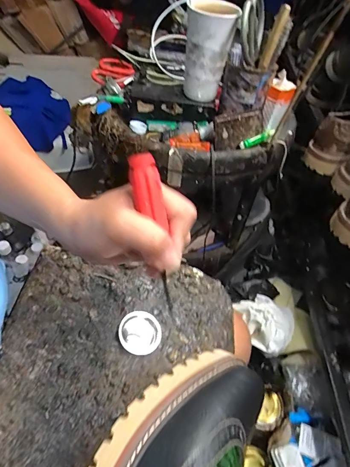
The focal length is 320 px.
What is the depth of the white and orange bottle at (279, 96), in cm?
56.3
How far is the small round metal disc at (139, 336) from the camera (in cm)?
35.7
